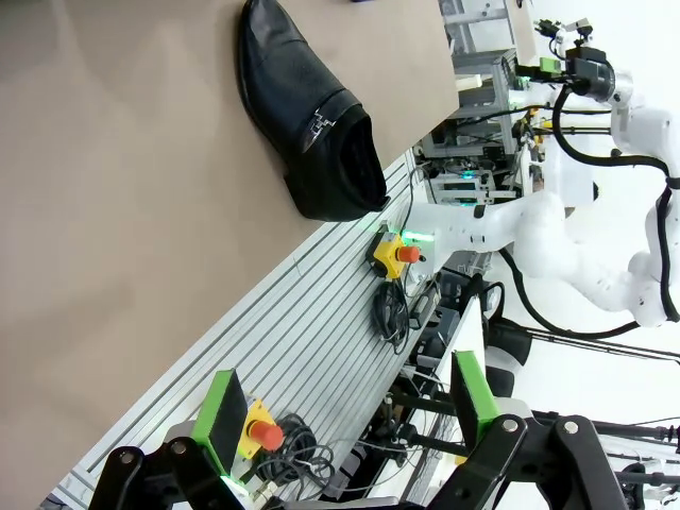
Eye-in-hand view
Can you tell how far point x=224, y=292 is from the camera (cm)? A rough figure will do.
38
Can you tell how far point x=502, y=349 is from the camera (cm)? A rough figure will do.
270
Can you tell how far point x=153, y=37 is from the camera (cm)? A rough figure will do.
27
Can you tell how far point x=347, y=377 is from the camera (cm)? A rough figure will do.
83
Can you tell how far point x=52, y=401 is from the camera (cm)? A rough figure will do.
23
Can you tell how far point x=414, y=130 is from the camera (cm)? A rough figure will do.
71
